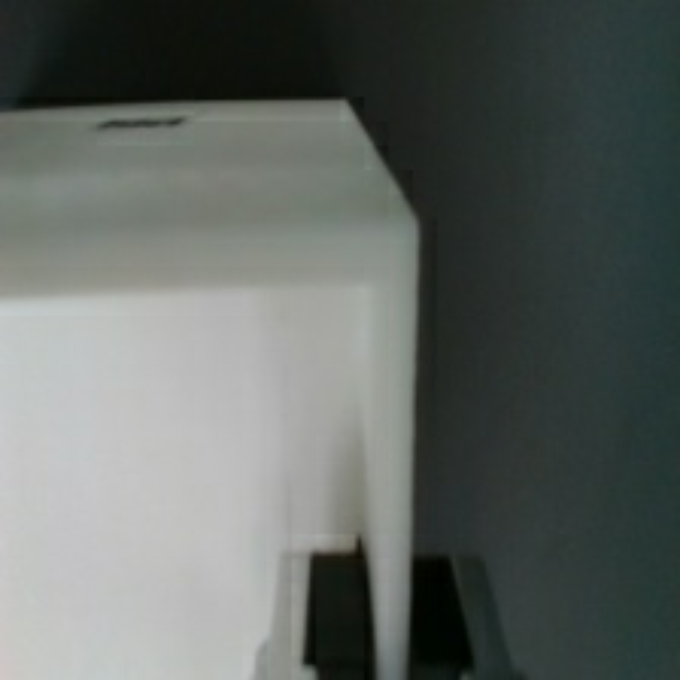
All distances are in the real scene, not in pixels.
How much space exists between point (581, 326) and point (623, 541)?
6.4cm

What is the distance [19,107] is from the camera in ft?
0.53

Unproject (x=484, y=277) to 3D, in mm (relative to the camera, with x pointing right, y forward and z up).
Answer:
(54, 185, 12)

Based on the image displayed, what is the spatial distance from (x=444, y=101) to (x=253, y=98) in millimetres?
68

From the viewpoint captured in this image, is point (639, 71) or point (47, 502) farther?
point (639, 71)

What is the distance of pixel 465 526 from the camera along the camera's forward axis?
0.673 feet

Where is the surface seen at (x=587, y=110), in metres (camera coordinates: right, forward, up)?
(0.089, 0.177, 0.046)

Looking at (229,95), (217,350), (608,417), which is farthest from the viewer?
(608,417)

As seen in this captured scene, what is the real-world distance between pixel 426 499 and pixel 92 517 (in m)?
0.12

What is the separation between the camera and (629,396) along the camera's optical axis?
19.9cm

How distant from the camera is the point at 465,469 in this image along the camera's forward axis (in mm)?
200

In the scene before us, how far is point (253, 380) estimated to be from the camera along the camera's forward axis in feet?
0.46

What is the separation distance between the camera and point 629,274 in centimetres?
18.9

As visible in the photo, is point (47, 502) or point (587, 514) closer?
point (47, 502)

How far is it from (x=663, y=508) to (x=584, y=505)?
0.04 metres

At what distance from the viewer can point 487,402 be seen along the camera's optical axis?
0.20 m

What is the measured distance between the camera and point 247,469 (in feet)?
0.47

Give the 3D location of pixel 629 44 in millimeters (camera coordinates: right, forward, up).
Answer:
(103, 173, 59)

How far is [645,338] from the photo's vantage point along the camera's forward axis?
195 millimetres

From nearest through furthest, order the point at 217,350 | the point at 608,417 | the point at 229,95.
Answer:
the point at 217,350 < the point at 229,95 < the point at 608,417

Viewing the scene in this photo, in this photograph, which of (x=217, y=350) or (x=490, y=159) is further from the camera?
(x=490, y=159)

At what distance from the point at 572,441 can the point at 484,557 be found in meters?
0.05

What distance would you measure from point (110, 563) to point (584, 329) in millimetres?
176
